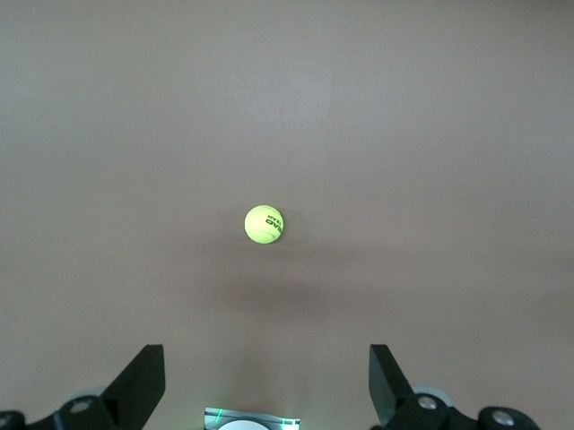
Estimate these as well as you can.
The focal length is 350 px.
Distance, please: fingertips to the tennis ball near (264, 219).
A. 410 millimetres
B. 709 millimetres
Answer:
A.
